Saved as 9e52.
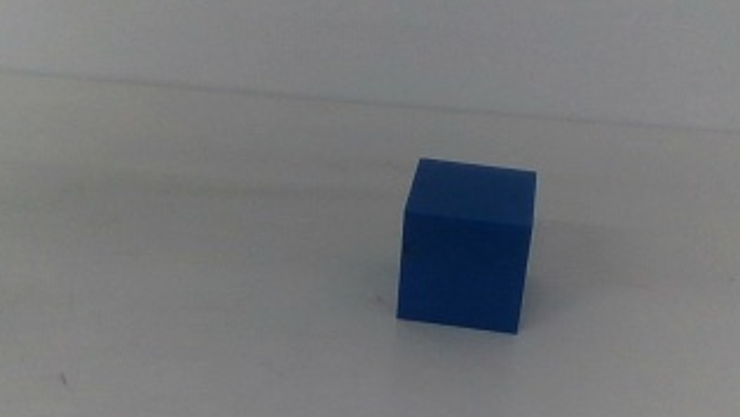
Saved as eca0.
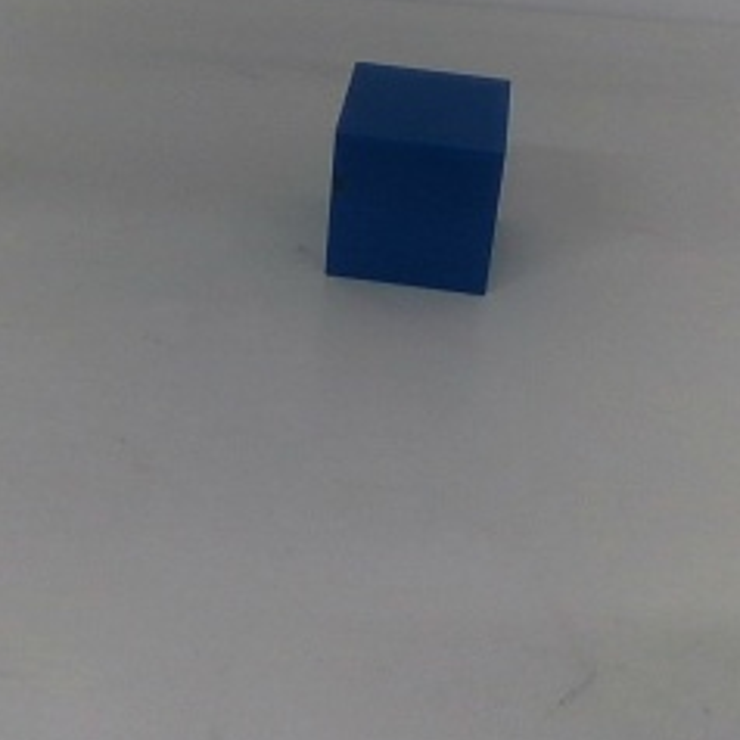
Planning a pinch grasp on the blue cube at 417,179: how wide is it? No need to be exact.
0.05 m
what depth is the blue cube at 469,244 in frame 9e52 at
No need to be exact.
0.42 m
